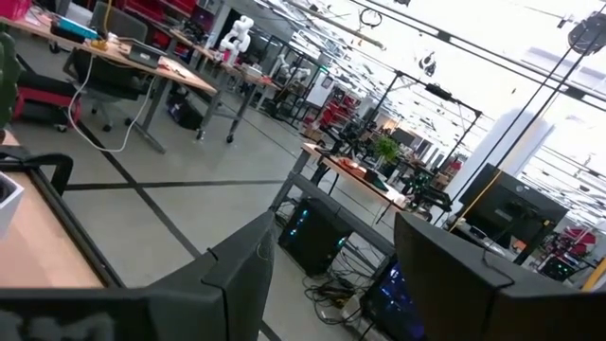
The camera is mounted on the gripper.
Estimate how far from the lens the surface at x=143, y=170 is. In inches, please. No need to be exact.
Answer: The surface at x=143, y=170 is at a depth of 102 in.
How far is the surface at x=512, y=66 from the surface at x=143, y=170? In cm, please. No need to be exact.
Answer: The distance separating the surface at x=512, y=66 and the surface at x=143, y=170 is roughly 379 cm.
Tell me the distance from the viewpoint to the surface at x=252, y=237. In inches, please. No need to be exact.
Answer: Along the camera's viewing axis, the surface at x=252, y=237 is 3 in out.
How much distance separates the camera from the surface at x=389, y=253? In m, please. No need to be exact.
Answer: The surface at x=389, y=253 sits 2.24 m from the camera.
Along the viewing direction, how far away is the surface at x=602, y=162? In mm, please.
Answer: In camera coordinates, the surface at x=602, y=162 has a depth of 3383 mm.
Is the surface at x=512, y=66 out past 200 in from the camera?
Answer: No.
